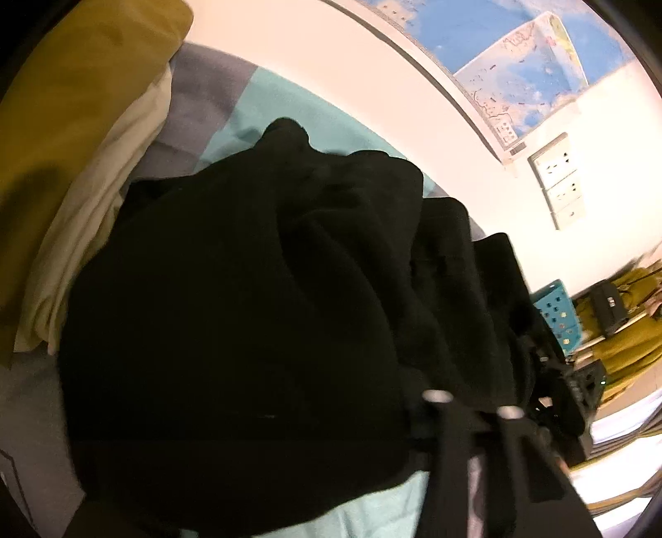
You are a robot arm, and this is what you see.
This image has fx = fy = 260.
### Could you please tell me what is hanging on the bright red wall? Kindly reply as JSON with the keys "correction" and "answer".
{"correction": "The wall is white, not bright red.", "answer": "A map-like poster with blue areas"}

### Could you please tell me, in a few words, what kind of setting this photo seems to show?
A bed in a bedroom

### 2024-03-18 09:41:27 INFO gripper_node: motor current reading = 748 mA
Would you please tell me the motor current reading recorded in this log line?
The recorded motor current reading is 748 mA.

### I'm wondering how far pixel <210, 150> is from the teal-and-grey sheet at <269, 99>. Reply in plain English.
My estimate is 9.3cm.

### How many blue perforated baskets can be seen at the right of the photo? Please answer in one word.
One

